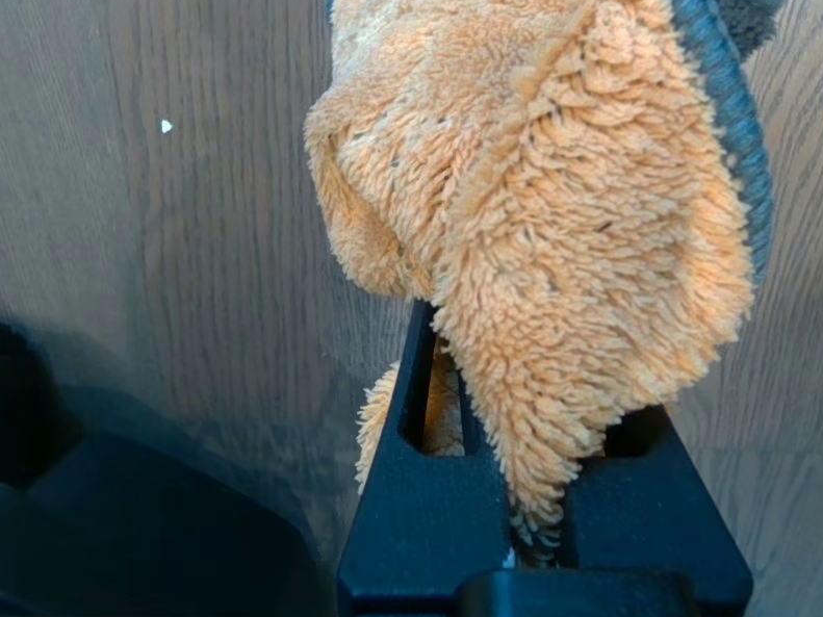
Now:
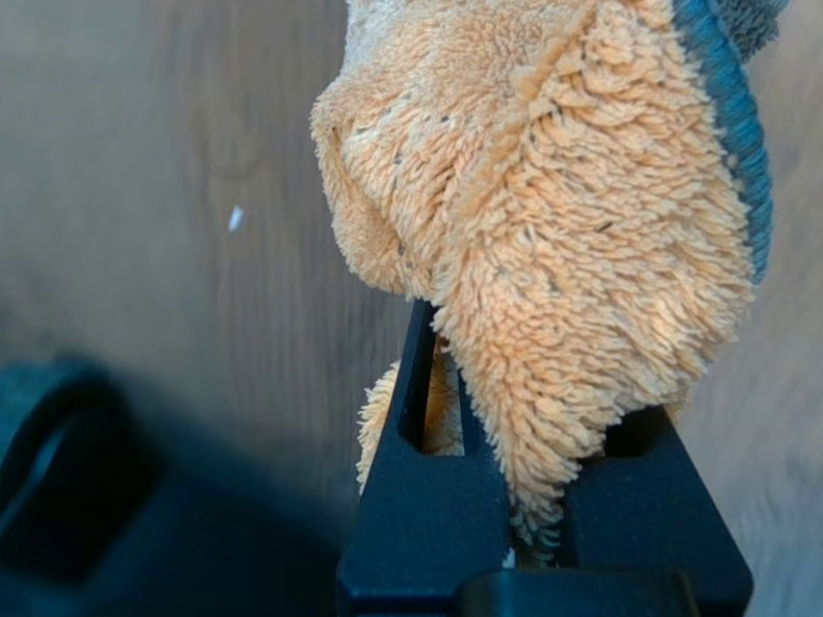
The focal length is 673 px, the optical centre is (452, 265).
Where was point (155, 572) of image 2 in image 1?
[76, 509]
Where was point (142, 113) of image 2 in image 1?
[74, 26]
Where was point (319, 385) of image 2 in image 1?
[249, 320]
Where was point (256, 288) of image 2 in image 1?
[184, 210]
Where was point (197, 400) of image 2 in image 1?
[121, 358]
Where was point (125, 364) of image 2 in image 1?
[45, 323]
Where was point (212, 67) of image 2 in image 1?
out of view
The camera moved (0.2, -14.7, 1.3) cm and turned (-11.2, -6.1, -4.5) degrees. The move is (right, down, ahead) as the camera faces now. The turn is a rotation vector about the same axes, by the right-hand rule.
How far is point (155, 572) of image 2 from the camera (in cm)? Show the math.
Same point in image 1: (76, 509)
Lens distortion: small
With the camera's turn undone = (76, 509) rotated by (11.2, 6.1, 4.5) degrees = (168, 336)
Disparity in y = 336 - 572 = -236 px
Pixels from centre = 336 - 265 = 71 px
Depth = (focal length * move down - pixels from centre * move ahead) / disparity = (673 * (-14.7) - 71 * 1.3) / (-236) = (-9893.1 - 92.3) / (-236) = -9985.4 / (-236) = 42.3 cm
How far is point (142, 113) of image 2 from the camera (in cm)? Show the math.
Same point in image 1: (74, 26)
Lens distortion: small
With the camera's turn undone = (74, 26) rotated by (11.2, 6.1, 4.5) degrees = (158, -146)
Disparity in y = -146 - 113 = -259 px
Pixels from centre = -146 - 265 = -411 px
Depth = (focal length * move down - pixels from centre * move ahead) / disparity = (673 * (-14.7) - (-411) * 1.3) / (-259) = (-9893.1 - (-534.3)) / (-259) = -9358.8 / (-259) = 36.1 cm
